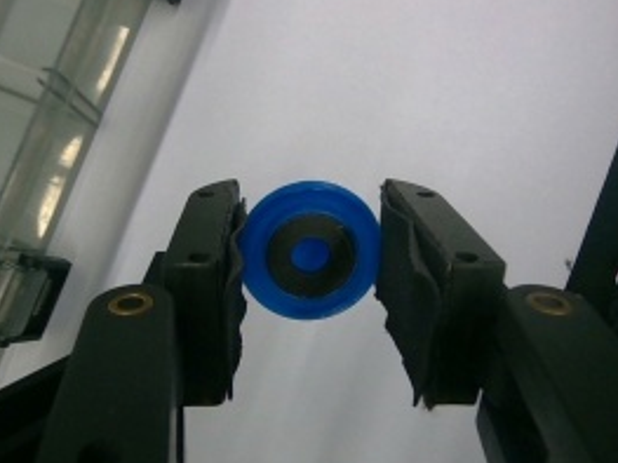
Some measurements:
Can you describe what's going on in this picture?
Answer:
Two black gripper fingers are on either side of a blue object with a dark ring on it, above a plain pale surface. A clear, shiny object runs along the left side of the view, and there is something dark at the right edge.
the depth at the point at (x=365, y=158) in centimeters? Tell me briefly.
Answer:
Close to 17.2 centimetres.
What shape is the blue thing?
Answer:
It is round, like a disc.
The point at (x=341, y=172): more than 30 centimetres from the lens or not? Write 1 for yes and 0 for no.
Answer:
0
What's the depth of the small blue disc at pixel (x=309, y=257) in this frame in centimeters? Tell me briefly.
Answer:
The depth is 9.7 centimetres.
